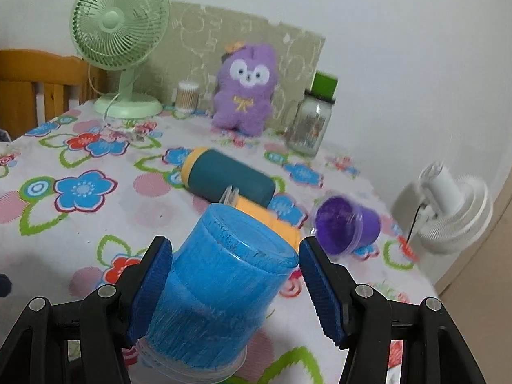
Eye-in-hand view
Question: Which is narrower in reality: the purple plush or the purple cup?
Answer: purple cup

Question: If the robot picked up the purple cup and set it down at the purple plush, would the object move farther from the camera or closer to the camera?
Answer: farther

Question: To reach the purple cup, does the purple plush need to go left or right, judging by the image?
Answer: right

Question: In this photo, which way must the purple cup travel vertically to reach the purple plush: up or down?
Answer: up

